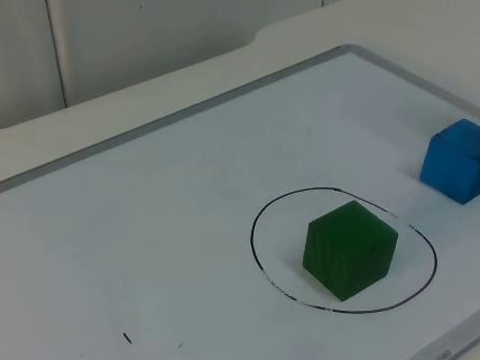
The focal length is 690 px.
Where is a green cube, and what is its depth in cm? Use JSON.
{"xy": [350, 246], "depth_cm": 50.2}
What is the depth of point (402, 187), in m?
0.632
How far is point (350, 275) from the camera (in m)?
0.505
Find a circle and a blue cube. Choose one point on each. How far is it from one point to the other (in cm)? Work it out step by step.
Circle: at (278, 232), depth ≈ 58.9 cm
Blue cube: at (464, 154), depth ≈ 58.5 cm
Gap across the image ≈ 17.0 cm
Depth gap = 58.9 − 58.5 = 0.4 cm
Straight-line distance = √(gap across the image² + depth gap²) = √(17.0² + 0.4²) = 17.0 cm
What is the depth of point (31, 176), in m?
0.659
